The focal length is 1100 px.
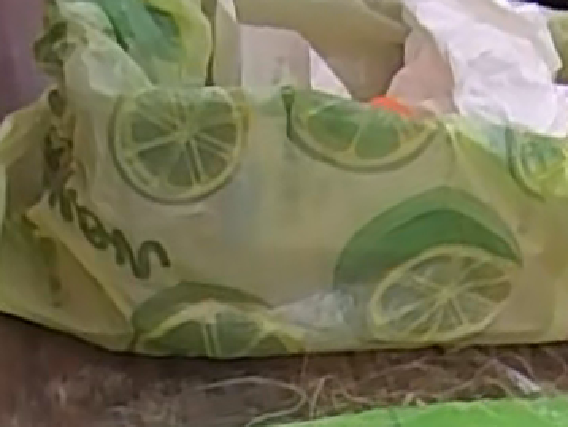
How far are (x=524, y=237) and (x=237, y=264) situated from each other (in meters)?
0.117

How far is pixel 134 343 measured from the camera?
1.413 feet

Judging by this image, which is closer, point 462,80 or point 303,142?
point 303,142

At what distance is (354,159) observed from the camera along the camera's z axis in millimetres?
409

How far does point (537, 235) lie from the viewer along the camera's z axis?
43.7 cm

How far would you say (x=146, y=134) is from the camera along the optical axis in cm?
39.0

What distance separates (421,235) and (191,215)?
0.092 m

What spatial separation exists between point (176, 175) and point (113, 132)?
2.9cm

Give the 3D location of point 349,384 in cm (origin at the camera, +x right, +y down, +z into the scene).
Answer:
(2.6, 6.8, 43.1)

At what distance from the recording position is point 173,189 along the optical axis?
40.0 cm

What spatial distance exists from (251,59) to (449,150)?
4.02 inches

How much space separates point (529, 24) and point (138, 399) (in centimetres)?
23.2

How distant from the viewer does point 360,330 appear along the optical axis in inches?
17.15

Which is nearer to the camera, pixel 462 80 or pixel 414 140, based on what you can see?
pixel 414 140

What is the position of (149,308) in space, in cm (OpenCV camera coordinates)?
(-5.1, 3.6, 41.5)

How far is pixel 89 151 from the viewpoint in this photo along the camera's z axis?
395mm

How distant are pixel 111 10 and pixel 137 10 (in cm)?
1.7

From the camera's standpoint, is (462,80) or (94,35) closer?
(94,35)

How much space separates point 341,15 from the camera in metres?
0.514

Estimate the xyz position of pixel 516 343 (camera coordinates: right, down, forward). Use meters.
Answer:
(0.098, 0.055, 0.457)

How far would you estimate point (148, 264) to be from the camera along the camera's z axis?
40.4 centimetres
